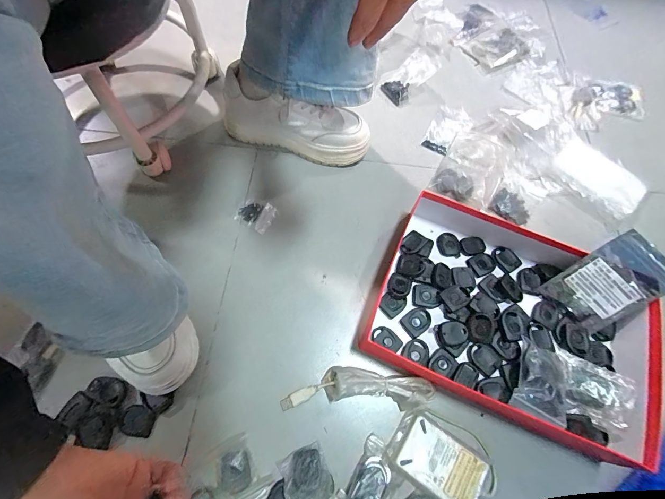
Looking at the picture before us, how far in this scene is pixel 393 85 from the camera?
0.61m

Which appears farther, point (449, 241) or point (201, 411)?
point (449, 241)

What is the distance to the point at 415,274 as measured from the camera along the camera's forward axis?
46.6cm

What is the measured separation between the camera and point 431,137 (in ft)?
1.91

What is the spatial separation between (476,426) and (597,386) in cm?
15.4

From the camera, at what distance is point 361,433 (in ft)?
1.28

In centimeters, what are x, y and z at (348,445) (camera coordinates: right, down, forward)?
(1.8, 22.9, 38.4)

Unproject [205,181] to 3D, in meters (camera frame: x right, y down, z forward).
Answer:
(-0.209, -0.112, 0.516)

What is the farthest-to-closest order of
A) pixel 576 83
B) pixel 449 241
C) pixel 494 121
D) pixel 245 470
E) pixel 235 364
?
pixel 576 83
pixel 494 121
pixel 449 241
pixel 235 364
pixel 245 470

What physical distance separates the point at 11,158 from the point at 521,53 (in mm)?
824

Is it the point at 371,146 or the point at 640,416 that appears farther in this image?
the point at 371,146

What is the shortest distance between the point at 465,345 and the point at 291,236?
28.1cm

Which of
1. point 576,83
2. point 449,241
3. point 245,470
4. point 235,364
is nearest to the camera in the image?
point 245,470

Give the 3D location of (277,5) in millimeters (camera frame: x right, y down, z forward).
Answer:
(-63, -276, 357)

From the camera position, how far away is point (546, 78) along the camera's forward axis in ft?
2.14

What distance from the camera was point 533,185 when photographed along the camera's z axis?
551 millimetres

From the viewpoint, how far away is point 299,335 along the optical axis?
437 millimetres

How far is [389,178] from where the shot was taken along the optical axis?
0.54 meters

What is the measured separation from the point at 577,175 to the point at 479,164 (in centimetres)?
15.7

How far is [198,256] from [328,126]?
0.28 metres

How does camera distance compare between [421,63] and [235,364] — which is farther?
[421,63]

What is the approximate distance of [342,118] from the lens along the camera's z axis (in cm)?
50.8

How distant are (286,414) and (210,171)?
15.18 inches
